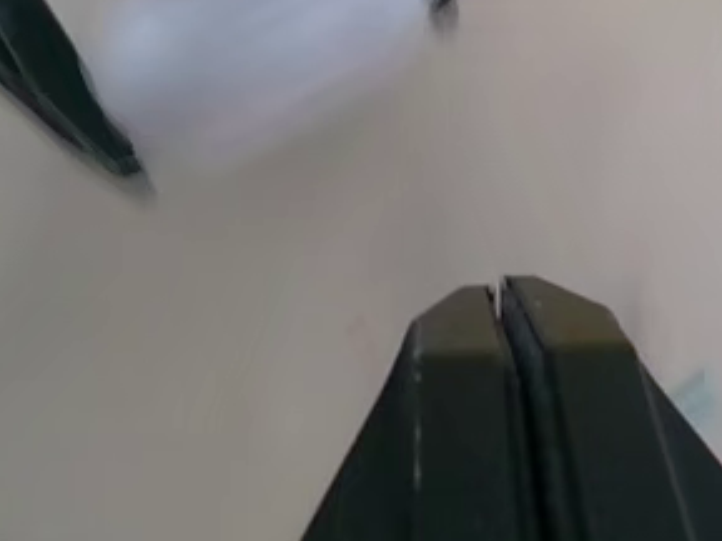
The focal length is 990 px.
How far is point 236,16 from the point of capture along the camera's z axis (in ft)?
0.461

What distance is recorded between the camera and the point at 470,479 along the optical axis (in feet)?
0.212

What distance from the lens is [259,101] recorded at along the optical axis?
148mm

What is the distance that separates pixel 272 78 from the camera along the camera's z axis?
0.146 metres

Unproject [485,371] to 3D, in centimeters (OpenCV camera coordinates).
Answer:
(0.9, 0.7, 7.3)

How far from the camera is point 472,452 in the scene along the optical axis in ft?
0.218

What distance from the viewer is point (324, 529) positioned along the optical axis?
6.6 cm

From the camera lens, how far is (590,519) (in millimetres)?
61

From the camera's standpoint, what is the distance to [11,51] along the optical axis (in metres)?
0.148

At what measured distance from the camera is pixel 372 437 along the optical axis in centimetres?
7.2
